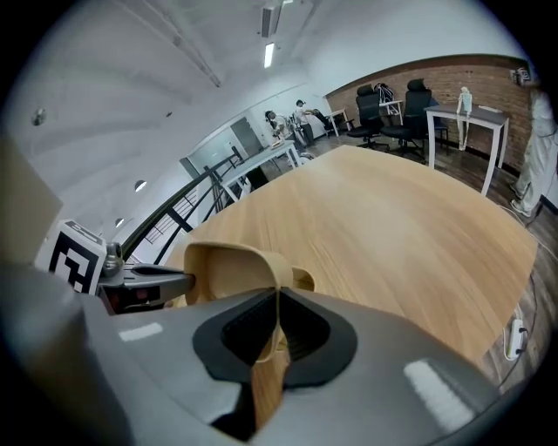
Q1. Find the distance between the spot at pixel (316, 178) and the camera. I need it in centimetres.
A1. approximately 44.8 centimetres

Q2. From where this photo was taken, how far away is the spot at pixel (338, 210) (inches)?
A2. approximately 11.3 inches

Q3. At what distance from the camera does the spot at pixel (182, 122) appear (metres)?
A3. approximately 3.149 metres

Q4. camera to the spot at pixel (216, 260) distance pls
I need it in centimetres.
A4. approximately 17.9 centimetres

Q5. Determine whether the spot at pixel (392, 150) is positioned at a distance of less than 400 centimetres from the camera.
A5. yes

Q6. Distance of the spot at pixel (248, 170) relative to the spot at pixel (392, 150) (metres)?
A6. approximately 2.246 metres

